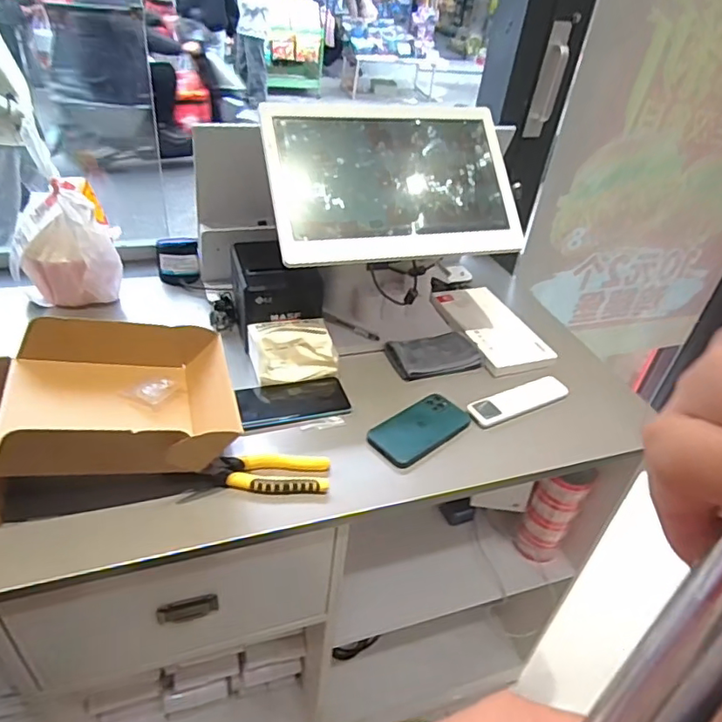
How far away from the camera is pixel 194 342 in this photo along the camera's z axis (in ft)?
2.61

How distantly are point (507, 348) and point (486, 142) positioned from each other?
33.1 centimetres

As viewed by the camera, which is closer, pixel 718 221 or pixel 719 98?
pixel 719 98

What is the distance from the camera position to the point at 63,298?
2.990ft

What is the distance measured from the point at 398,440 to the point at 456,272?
1.667 feet

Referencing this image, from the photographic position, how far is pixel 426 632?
119.7 centimetres

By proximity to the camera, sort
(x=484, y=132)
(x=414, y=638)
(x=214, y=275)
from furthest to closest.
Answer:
(x=414, y=638) → (x=214, y=275) → (x=484, y=132)

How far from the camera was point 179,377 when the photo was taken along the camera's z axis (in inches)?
29.79

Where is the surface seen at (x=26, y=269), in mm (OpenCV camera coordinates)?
(-519, -143, 862)

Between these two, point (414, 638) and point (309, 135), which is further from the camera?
point (414, 638)

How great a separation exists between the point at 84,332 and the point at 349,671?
90.2cm

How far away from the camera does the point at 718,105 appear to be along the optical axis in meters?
1.23

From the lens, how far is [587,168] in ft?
4.05

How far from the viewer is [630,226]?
1360mm

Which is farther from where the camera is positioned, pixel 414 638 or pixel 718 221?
pixel 718 221

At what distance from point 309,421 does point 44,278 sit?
49.3cm

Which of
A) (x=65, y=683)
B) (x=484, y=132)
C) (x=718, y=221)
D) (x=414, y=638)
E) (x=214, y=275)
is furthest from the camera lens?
(x=718, y=221)

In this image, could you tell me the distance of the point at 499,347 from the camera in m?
0.92

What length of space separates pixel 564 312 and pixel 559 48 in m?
0.65

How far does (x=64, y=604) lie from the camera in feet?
2.12

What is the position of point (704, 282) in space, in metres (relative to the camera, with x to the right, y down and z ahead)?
(0.980, -0.223, 1.587)

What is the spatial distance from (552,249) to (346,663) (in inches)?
41.12

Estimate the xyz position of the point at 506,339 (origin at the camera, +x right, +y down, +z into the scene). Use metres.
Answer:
(0.245, -0.036, 0.938)
